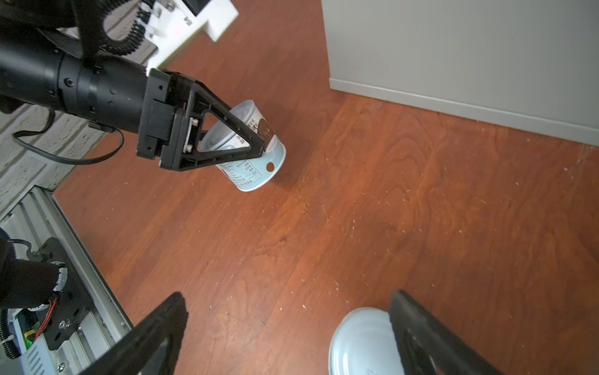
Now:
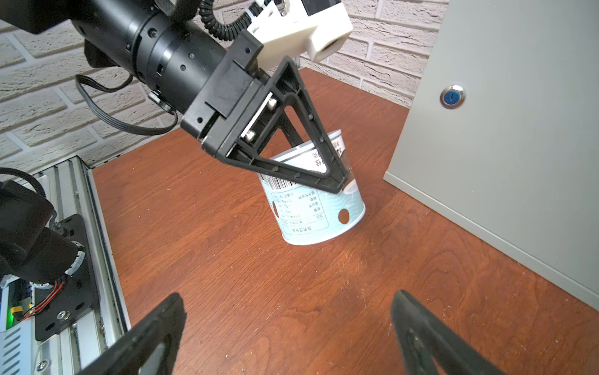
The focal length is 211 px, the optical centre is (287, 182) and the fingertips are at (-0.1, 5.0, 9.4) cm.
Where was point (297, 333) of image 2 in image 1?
[268, 266]
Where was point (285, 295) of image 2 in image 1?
[252, 237]
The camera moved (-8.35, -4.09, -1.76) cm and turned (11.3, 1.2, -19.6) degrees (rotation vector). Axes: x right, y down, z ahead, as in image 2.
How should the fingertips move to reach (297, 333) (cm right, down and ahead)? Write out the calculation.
Same point in image 1: (268, 266)
Lens distortion: small
With the camera's turn undone = (268, 266) rotated by (-11.3, -1.2, 19.6) degrees = (224, 305)
Shift in x = 224 - 297 = -73 px
Pixels from centre = 224 - 287 = -63 px
Depth = (focal length * move right - pixels from centre * move ahead) / shift = (211 * (-8.35) - (-63) * (-1.76)) / (-73) = (-1761.85 - 110.88) / (-73) = -1872.73 / (-73) = 25.7 cm
Right of the camera ~ 1.3 cm
Down from the camera ~ 17.2 cm
From the fingertips = (right, down, depth) - fingertips = (1.3, 17.2, 25.7) - (-0.1, 5.0, 9.4) = (1.4, 12.2, 16.3) cm
If I closed now, would that point be between the fingertips? no
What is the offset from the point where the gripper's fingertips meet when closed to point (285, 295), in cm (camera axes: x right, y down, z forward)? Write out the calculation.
Same point in image 1: (252, 237)
Lens distortion: small
With the camera's turn undone = (252, 237) rotated by (-11.3, -1.2, 19.6) degrees = (220, 267)
Shift in x = 220 - 285 = -65 px
Pixels from centre = 220 - 287 = -67 px
Depth = (focal length * move right - pixels from centre * move ahead) / shift = (211 * (-8.35) - (-67) * (-1.76)) / (-65) = (-1761.85 - 117.92) / (-65) = -1879.77 / (-65) = 28.9 cm
Right of the camera ~ -0.2 cm
Down from the camera ~ 14.4 cm
From the fingertips = (right, down, depth) - fingertips = (-0.2, 14.4, 28.9) - (-0.1, 5.0, 9.4) = (-0.1, 9.4, 19.5) cm
If I closed now, would that point be between the fingertips? no
